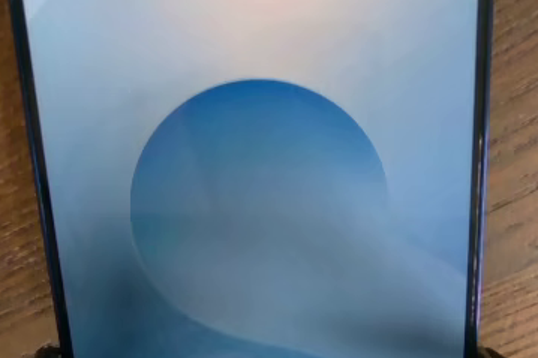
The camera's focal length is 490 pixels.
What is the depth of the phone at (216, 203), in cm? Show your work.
Physical size ≈ 7.7 cm
Endpoints: (41, 203), (481, 203)
Size in pixels = 481 − 41 = 440 px
Distance = focal length × physical size ÷ size in pixels = 490 × 7.7 ÷ 440 = 8.6 cm
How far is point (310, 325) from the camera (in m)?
0.087
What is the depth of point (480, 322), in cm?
9.6
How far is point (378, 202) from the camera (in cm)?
8.3
